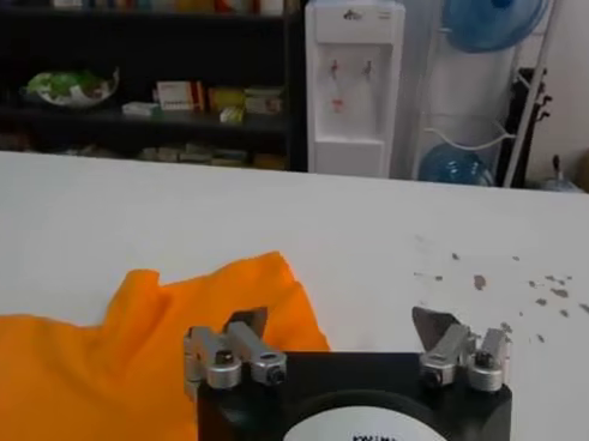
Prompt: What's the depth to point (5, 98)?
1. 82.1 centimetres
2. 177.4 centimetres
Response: 2.

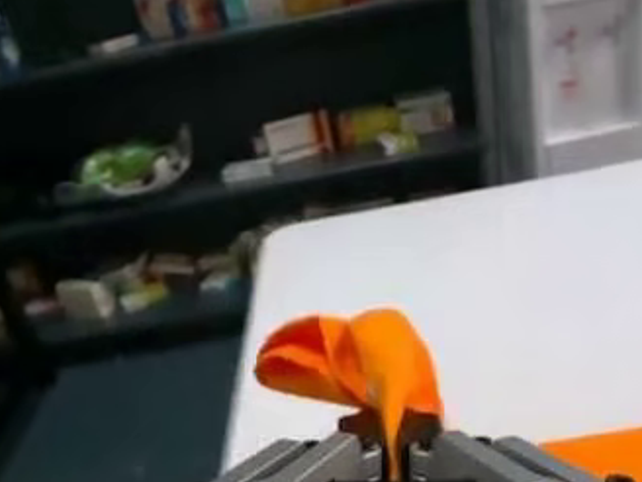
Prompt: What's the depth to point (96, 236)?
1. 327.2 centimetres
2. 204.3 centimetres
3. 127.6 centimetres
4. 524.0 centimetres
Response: 2.

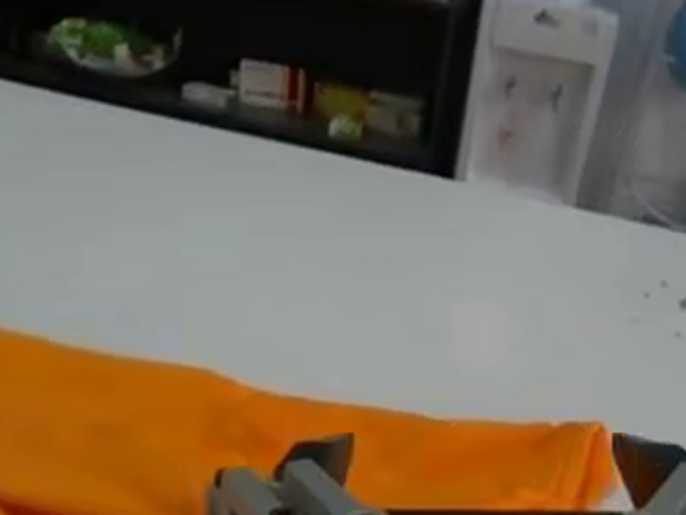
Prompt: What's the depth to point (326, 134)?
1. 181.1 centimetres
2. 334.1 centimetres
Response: 1.

